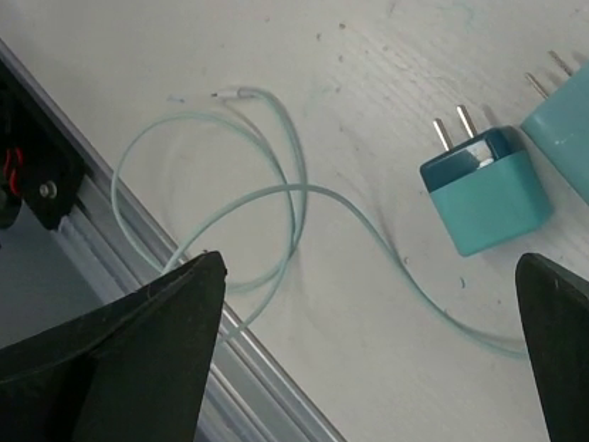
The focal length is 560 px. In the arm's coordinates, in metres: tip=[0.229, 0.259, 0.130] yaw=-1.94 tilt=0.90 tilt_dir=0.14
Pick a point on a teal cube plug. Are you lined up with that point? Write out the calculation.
Teal cube plug: at (487, 193)
Where the gripper would land if lowered straight down: (491, 218)
Error right in the picture ≈ -0.002 m
Error up in the picture ≈ 0.010 m
Picture right, in the arm's axes = (cos(yaw), sin(yaw)) = (cos(-1.94), sin(-1.94)) = (-0.361, -0.933)
Picture up, in the arm's axes = (-sin(yaw), cos(yaw)) = (0.933, -0.361)
Move = error right × picture right + error up × picture up = -0.002 × (-0.361, -0.933) + 0.010 × (0.933, -0.361) = (0.010, -0.002) m
New position = tip + move = (0.229, 0.259) + (0.010, -0.002) = (0.239, 0.257) m
Distance to move = √(0.010² + (-0.002)²) = 0.010 m
Lined up (within 0.02 m)? 0.010 < 0.02, so yes
